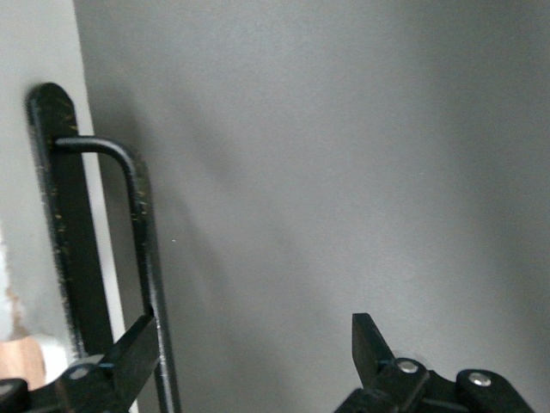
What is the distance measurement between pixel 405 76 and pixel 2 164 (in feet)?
0.892

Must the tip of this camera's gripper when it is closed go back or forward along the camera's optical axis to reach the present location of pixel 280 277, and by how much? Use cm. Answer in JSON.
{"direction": "forward", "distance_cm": 13.8}

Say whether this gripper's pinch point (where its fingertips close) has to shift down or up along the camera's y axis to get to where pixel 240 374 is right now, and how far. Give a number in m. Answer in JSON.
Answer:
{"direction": "down", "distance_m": 0.096}

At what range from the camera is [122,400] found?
109 mm

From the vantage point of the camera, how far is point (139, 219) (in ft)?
0.479

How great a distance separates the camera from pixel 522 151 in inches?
11.36

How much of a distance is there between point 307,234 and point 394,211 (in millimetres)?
80

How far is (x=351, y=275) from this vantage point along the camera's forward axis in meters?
0.304

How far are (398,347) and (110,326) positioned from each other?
265 millimetres

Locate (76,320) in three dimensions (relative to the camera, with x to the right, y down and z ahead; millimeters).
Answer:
(-85, 46, 139)

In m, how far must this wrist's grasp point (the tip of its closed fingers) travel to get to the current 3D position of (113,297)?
0.079

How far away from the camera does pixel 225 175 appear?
0.281 metres

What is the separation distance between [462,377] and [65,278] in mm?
149

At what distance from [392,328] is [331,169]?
164 millimetres

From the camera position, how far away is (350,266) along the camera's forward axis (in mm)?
303

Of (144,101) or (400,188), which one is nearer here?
(144,101)

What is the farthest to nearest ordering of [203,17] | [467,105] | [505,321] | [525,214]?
[505,321], [525,214], [467,105], [203,17]

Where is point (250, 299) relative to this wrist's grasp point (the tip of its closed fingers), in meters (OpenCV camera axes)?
(-0.015, 0.020, 0.141)

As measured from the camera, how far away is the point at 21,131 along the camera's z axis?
0.119 metres

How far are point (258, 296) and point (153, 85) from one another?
0.200 meters

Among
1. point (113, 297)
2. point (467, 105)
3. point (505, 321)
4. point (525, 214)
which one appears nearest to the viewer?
point (113, 297)

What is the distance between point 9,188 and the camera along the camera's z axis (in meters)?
0.112

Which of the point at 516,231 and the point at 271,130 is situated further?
the point at 516,231

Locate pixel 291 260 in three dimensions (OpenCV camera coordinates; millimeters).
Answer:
(13, 45, 299)

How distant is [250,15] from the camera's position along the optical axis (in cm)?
25.8

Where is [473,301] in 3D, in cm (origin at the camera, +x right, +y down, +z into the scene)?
(18.6, 8.7, 31.5)

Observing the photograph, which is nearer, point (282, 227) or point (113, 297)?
point (113, 297)
